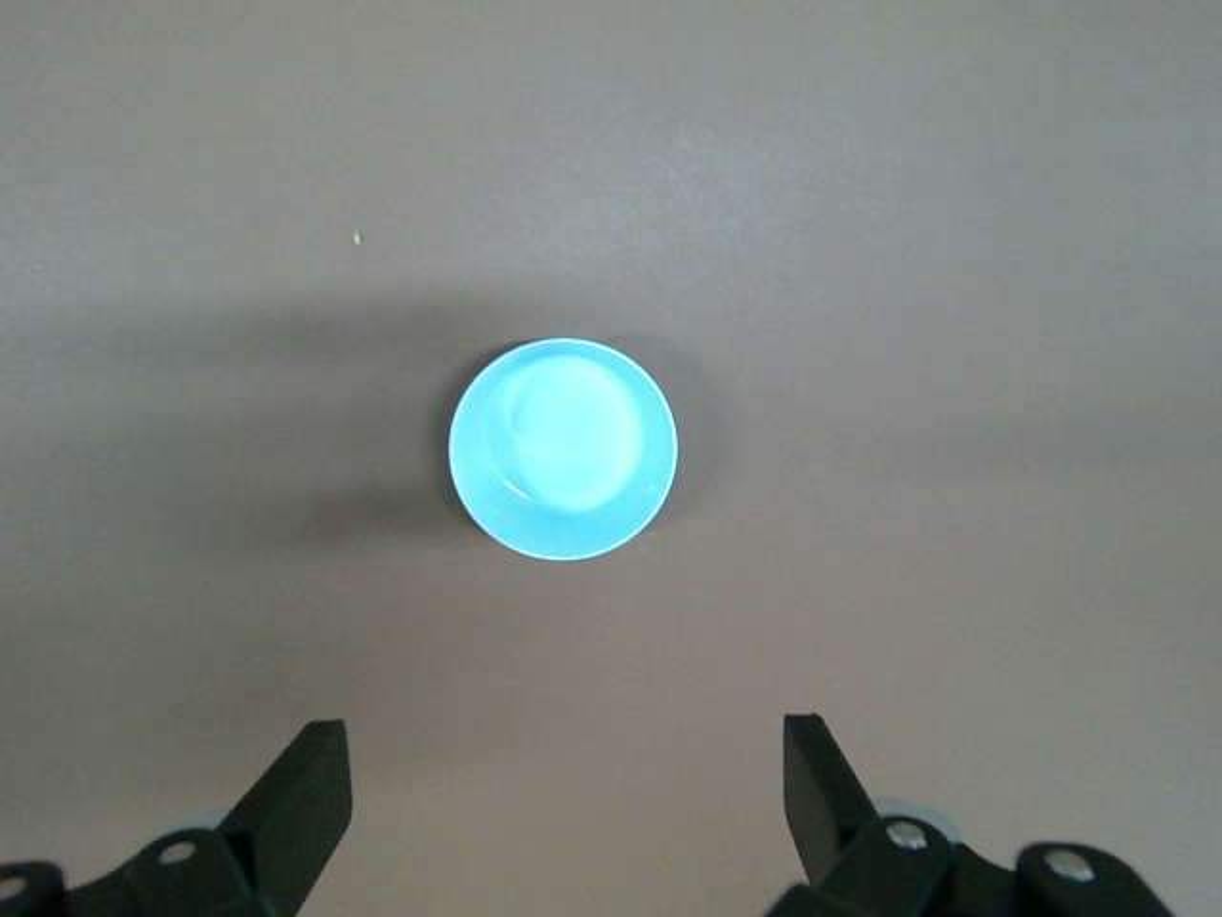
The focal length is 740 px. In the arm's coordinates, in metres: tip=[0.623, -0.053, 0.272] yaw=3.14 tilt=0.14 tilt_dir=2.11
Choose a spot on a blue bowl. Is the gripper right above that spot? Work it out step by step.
Blue bowl: at (562, 430)
Spot straight below the gripper: (557, 453)
Error right in the picture ~ 0.003 m
Error up in the picture ~ 0.013 m
Picture right, in the arm's axes = (cos(yaw), sin(yaw)) = (cos(3.14), sin(3.14)) = (-1.000, 0.002)
Picture up, in the arm's axes = (-sin(yaw), cos(yaw)) = (-0.002, -1.000)
Move = error right * picture right + error up * picture up = 0.003 * (-1.000, 0.002) + 0.013 * (-0.002, -1.000) = (-0.003, -0.013) m
New position = tip + move = (0.623, -0.053) + (-0.003, -0.013) = (0.620, -0.066) m
Distance to move = sqrt((-0.003)**2 + (-0.013)**2) = 0.013 m
Lined up (within 0.02 m)? 0.013 < 0.02, so yes
